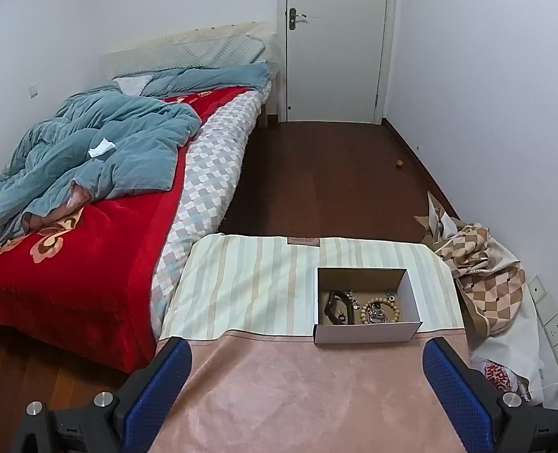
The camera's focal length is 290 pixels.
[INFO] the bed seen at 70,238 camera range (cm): 62.8
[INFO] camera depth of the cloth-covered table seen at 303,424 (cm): 35.3
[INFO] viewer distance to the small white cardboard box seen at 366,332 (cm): 42.2
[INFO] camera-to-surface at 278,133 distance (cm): 222.6
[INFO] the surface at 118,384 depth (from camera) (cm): 78.6
